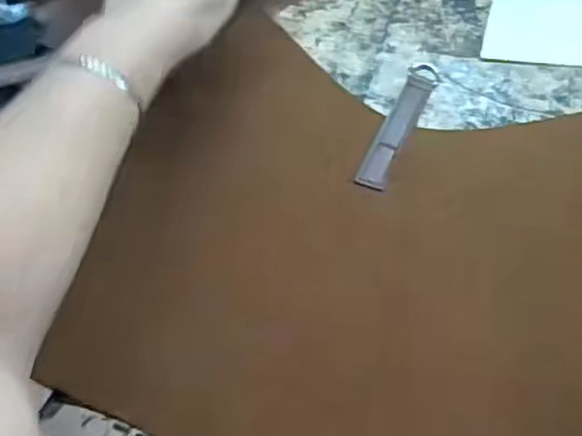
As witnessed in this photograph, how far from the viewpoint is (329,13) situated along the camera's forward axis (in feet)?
1.83

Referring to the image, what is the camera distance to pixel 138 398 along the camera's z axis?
1.485ft

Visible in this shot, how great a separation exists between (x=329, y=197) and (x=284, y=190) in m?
0.03

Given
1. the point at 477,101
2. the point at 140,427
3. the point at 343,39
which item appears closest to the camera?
the point at 140,427

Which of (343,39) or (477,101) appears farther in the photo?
(343,39)

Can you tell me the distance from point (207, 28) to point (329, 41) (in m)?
0.13

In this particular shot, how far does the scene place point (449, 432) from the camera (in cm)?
39.7

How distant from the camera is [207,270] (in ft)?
1.67

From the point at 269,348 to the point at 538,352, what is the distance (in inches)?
6.89

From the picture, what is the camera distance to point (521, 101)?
481 millimetres

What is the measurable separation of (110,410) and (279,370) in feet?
0.33

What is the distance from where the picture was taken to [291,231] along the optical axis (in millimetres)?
520

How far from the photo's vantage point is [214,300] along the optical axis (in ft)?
1.66

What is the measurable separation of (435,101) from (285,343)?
20.0cm

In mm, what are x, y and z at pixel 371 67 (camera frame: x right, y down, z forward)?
(62, -116, 521)

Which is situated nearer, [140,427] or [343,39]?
[140,427]

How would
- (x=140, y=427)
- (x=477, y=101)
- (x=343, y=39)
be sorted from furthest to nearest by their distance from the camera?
(x=343, y=39) → (x=477, y=101) → (x=140, y=427)

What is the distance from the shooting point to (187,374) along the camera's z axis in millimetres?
467

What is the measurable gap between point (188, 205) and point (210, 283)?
58 mm

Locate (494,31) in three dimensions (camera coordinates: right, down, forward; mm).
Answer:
(159, -146, 512)

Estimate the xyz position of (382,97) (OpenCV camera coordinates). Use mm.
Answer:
(68, -90, 507)

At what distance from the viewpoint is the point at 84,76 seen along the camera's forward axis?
1.189 ft
